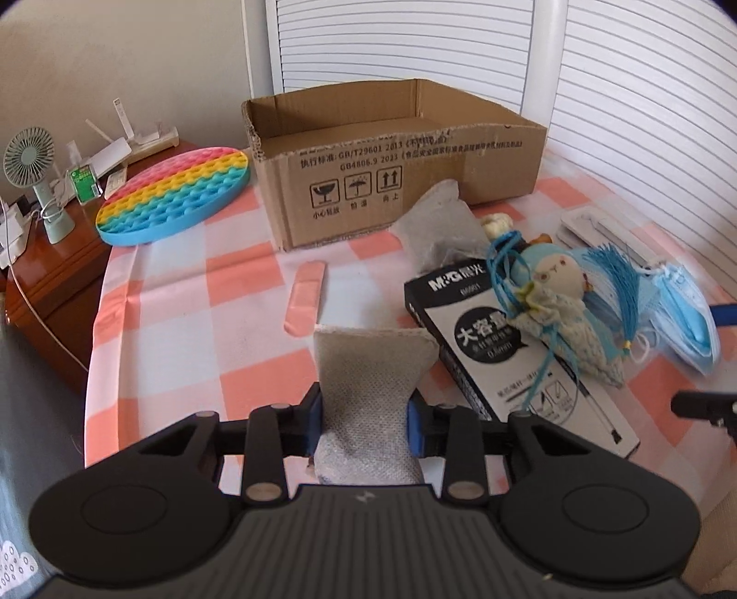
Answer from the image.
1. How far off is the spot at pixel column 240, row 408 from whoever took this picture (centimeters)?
Somewhere near 16.9 centimeters.
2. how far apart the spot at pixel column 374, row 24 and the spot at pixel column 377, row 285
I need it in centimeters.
About 64.6 centimeters apart.
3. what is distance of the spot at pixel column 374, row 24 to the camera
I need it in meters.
Depth: 0.547 meters.
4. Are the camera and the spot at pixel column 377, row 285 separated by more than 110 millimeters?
yes
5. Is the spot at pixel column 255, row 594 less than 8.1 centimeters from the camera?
yes
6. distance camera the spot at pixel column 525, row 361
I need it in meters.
About 0.159 meters from the camera.
